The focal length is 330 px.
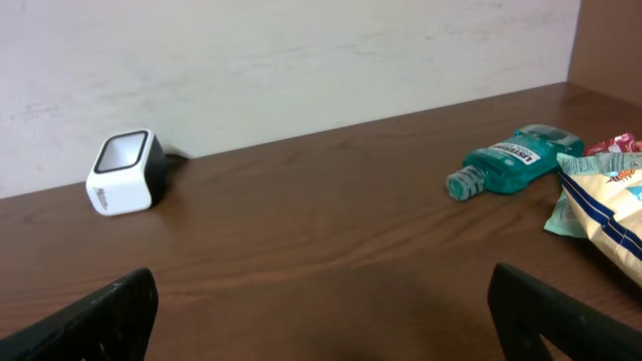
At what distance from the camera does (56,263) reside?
1.326 feet

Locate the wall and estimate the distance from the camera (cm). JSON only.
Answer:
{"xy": [301, 60], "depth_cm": 54.1}

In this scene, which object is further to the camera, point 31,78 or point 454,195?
point 31,78

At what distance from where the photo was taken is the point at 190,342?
0.28m

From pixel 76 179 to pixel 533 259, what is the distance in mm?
726

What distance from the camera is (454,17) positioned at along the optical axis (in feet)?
1.74

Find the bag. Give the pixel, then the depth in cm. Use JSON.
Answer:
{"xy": [607, 206], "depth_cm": 23.6}

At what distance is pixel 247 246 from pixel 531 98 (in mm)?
539

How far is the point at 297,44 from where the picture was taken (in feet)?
1.74

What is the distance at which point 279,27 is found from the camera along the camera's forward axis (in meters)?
0.51

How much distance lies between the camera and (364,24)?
52.2 centimetres

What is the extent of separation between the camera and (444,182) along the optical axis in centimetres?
40.4

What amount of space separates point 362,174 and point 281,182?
0.12 meters

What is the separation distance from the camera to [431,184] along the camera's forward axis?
0.41 metres

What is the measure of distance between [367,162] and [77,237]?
1.381 feet

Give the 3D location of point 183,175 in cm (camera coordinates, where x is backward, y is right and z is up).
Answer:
(-55.3, -23.0, 0.5)

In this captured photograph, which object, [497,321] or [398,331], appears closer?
[497,321]

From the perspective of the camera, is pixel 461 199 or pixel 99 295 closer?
pixel 99 295

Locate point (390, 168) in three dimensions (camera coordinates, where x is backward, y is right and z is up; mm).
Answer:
(-453, 101, 14)
